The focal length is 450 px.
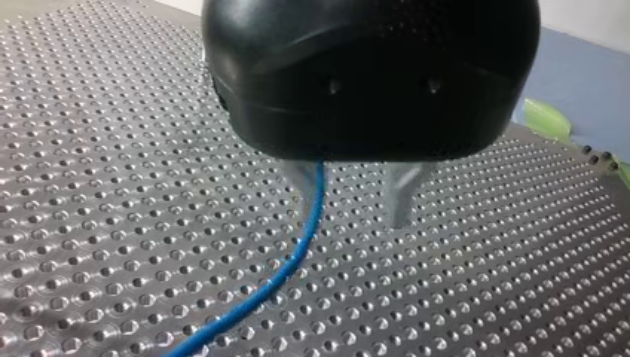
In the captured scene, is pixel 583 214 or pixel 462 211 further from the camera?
pixel 583 214

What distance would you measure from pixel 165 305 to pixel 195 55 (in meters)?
0.377

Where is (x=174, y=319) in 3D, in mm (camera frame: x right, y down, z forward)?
(-82, 74, 257)

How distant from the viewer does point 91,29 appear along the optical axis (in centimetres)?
53.3

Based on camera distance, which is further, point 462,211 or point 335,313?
point 462,211

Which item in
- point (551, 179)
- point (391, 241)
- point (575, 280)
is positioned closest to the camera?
point (391, 241)

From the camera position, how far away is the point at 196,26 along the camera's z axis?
636 millimetres

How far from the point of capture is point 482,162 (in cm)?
53.7

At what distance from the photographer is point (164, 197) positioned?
336 mm

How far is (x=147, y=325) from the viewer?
9.80 inches

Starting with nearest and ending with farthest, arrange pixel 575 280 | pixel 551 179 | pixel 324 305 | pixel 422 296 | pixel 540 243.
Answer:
pixel 324 305 → pixel 422 296 → pixel 575 280 → pixel 540 243 → pixel 551 179

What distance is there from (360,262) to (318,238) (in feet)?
0.119

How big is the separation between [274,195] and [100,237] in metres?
0.134

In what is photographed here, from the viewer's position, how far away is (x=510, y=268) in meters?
0.382

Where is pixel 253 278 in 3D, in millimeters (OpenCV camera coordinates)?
(-43, 59, 296)

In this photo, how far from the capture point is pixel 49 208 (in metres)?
0.296

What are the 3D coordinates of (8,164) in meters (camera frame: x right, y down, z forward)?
(-0.218, -0.017, 0.318)

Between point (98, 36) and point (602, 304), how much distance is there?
581mm

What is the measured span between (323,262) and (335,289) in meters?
0.025

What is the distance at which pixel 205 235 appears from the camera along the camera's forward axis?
31.5 centimetres

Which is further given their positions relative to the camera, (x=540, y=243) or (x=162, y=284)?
(x=540, y=243)

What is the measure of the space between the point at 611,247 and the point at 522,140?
0.212 metres

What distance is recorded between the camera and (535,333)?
328 mm
